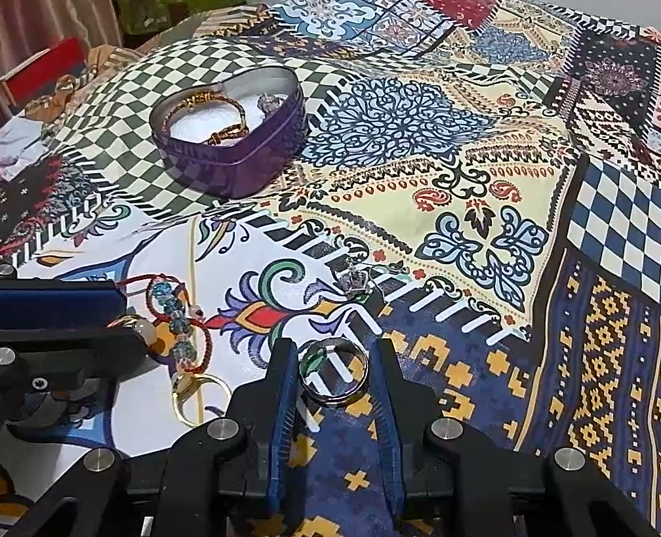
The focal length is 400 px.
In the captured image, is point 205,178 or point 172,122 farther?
point 172,122

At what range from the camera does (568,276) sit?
0.552ft

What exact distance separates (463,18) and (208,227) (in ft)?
1.80

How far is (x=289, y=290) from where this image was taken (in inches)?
5.88

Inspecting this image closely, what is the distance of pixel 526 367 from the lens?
0.13m

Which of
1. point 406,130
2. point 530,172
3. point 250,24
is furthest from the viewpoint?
point 250,24

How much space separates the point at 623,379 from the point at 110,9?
6.623ft

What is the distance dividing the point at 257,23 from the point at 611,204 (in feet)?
1.35

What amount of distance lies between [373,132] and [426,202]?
0.330 feet

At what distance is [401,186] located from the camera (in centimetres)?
17.6

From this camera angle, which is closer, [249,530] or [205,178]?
[249,530]

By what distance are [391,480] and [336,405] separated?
0.05 metres

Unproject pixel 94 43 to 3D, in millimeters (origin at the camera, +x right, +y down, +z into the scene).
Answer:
(-1068, -1004, 1391)

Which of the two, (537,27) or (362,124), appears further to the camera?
(537,27)

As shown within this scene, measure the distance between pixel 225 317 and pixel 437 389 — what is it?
0.251 ft

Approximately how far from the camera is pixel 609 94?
42.0 cm

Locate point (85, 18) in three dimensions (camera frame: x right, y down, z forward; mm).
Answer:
(-1083, -1094, 1290)

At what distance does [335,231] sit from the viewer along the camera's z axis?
16.3 centimetres

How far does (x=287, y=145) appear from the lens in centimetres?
22.8

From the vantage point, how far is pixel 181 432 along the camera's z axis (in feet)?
0.36

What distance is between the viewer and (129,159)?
0.26 metres

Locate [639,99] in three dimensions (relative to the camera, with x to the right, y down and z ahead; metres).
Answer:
(0.417, -0.221, 0.392)

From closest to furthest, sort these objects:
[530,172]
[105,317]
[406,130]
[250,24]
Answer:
[105,317] < [530,172] < [406,130] < [250,24]
